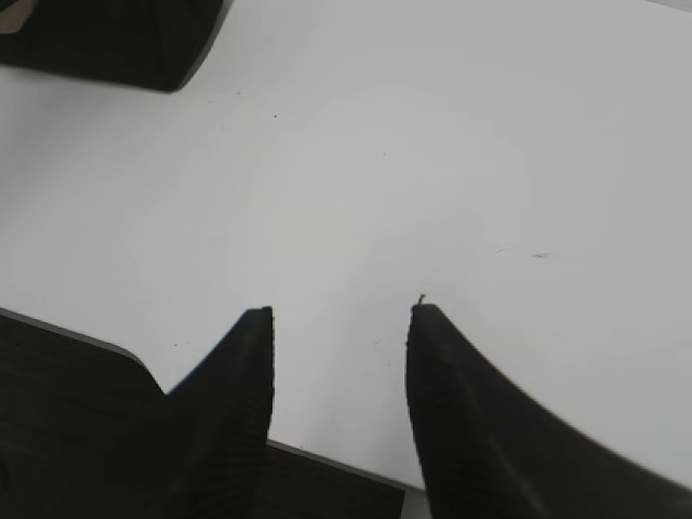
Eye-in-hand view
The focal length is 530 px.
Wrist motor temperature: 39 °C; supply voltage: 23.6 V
Tell me how far into the scene the surface at <97, 247> sits, measured from the camera. A rough figure will do.
352 millimeters.
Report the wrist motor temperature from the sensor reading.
The wrist motor temperature is 39 °C.
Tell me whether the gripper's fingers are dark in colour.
Yes, they are dark.
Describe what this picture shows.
A mostly bare white surface with a few small dark marks is seen from above, with two dark gripper fingers at the bottom and part of a black object at the top left.
Report the depth value at the point located at <119, 43>. A rough figure will do.
415 millimeters.
